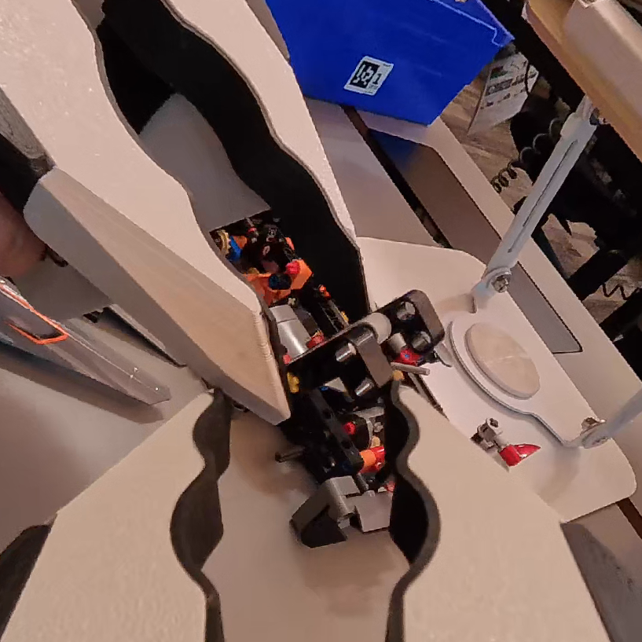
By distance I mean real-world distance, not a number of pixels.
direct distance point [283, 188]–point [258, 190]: 7 mm
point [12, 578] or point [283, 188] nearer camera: point [12, 578]
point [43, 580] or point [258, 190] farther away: point [258, 190]
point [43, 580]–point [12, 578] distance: 4 mm
